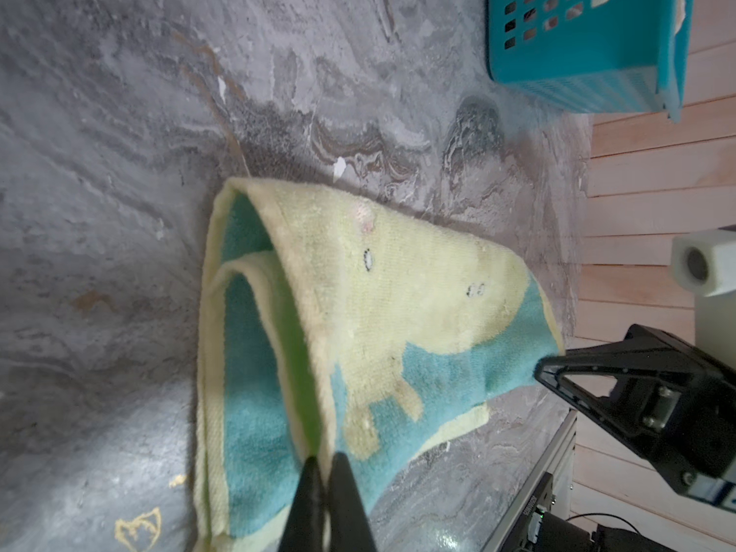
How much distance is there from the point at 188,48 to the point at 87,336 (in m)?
0.092

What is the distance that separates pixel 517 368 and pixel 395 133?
177mm

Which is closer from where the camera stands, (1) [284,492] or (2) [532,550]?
(1) [284,492]

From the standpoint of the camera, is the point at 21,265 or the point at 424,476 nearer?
the point at 21,265

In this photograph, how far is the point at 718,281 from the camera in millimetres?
218

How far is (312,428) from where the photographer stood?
0.319ft

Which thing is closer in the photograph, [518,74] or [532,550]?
[518,74]

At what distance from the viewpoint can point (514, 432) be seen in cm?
41.1

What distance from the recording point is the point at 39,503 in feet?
0.261

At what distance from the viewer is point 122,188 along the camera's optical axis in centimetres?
9.2

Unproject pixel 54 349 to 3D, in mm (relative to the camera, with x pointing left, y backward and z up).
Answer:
(87, -81, -19)

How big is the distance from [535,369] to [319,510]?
23.2 centimetres

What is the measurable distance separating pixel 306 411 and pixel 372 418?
0.054m

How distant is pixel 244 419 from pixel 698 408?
0.903 feet

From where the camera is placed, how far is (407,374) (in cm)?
17.6

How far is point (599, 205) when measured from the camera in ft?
2.234

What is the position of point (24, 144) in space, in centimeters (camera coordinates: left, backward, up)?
(8.8, -7.5, 3.2)

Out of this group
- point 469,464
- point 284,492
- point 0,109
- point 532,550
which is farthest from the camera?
point 532,550

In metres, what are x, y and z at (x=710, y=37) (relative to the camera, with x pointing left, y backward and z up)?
(-0.517, -0.583, 0.340)

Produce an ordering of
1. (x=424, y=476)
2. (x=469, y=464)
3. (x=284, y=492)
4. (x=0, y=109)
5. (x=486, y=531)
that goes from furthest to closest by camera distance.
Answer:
(x=486, y=531), (x=469, y=464), (x=424, y=476), (x=284, y=492), (x=0, y=109)

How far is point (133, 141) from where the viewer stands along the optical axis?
93 mm

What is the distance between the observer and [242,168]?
0.399ft

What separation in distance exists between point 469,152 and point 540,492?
1.573 feet
